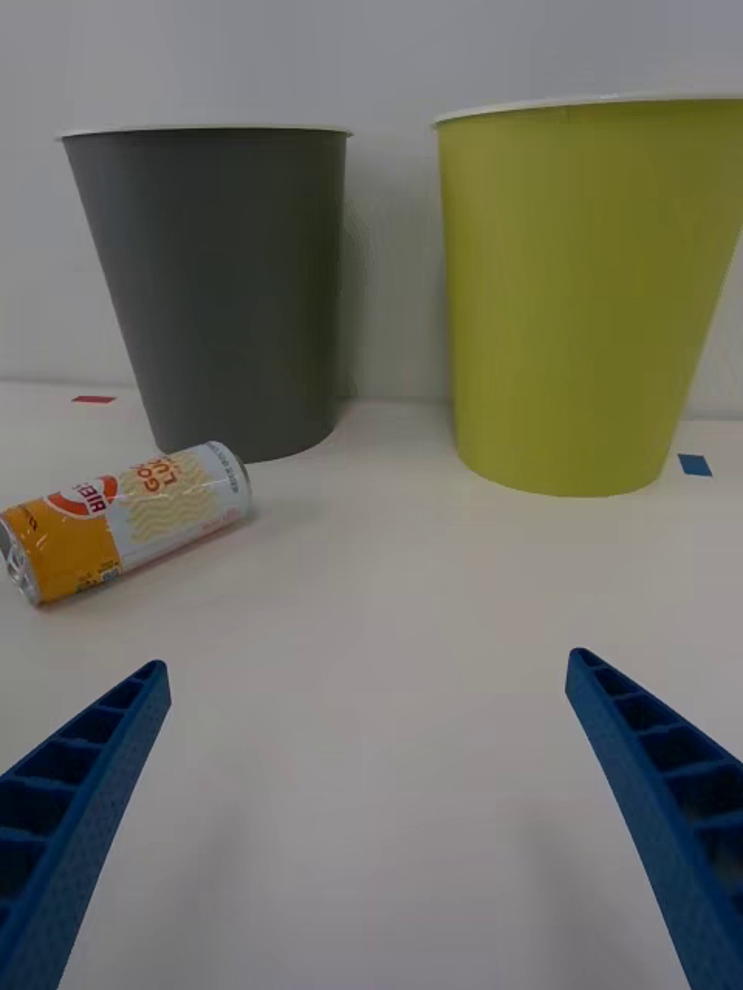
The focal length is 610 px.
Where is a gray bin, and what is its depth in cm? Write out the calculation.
Pixel: (214, 290)
Edges: (110, 295), (339, 295)
Apparent size = 339 - 110 = 229 px
Actual size ~ 16.7 cm
Depth = focal length * actual size / apparent size = 610 * 16.7 / 229 = 44.5 cm
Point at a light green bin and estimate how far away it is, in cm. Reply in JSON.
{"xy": [585, 291], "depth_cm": 34.3}
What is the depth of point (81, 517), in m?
0.310
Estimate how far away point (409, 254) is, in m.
0.530
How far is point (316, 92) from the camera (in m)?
0.481
